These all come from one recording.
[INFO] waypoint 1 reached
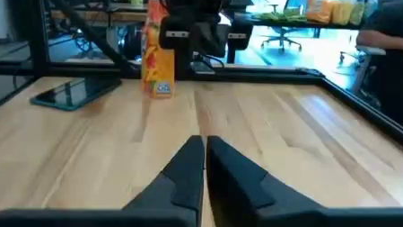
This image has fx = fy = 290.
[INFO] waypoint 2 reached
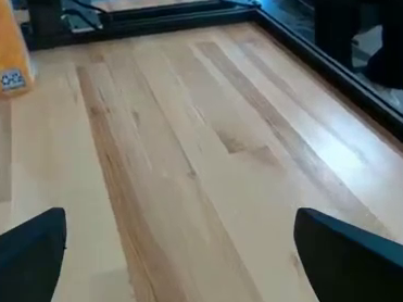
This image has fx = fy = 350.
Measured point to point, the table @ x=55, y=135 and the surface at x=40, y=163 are 5 cm apart.
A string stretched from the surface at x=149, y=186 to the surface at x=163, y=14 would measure 40 cm.
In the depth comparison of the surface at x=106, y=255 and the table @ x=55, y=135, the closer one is the surface at x=106, y=255.
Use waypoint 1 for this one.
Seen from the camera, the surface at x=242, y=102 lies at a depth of 64 cm.
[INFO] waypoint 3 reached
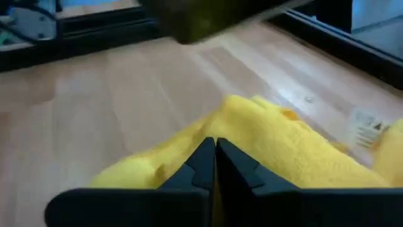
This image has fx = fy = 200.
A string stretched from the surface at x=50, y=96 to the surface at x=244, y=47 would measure 20 cm.
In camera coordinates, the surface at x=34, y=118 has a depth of 15 cm.
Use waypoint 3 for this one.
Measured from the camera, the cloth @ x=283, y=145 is 11 cm away.
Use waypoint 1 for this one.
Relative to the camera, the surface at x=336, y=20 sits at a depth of 207 cm.
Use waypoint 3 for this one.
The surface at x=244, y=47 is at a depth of 23 cm.
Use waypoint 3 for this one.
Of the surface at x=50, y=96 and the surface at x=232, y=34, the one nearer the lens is the surface at x=50, y=96.
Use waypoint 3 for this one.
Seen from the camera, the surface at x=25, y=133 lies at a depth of 14 cm.
